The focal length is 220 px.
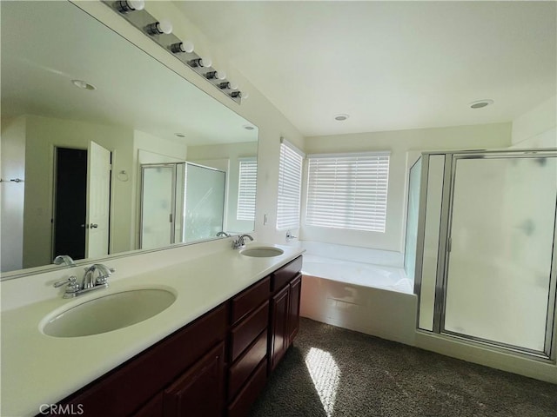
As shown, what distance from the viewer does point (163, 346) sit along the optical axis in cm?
71

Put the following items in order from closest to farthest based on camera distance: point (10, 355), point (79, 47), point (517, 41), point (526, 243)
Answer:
1. point (10, 355)
2. point (79, 47)
3. point (517, 41)
4. point (526, 243)

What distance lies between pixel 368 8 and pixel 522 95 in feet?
6.48

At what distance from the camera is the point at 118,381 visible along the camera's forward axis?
586 mm

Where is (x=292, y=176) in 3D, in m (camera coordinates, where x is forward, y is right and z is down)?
(3.27, 0.21, -0.47)

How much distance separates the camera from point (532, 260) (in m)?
1.96

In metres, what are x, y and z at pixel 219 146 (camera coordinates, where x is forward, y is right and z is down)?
(1.86, -0.49, -0.52)

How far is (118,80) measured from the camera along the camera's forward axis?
112cm

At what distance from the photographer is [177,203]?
1527 mm

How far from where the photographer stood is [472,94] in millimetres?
2117

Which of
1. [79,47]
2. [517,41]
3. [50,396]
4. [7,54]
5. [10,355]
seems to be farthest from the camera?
[517,41]

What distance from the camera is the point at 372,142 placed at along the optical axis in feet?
10.9

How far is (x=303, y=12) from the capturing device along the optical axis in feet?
4.23

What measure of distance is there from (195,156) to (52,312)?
3.86 ft

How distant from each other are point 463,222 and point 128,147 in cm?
281

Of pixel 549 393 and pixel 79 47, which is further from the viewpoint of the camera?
pixel 549 393

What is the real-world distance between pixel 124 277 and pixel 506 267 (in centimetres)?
302

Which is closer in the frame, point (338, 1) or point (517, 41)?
point (338, 1)

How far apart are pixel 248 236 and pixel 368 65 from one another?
1.75 m

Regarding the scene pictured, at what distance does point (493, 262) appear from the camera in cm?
208

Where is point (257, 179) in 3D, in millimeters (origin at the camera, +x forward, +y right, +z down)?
(2248, -216, -296)

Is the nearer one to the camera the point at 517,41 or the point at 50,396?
the point at 50,396

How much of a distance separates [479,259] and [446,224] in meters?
0.42
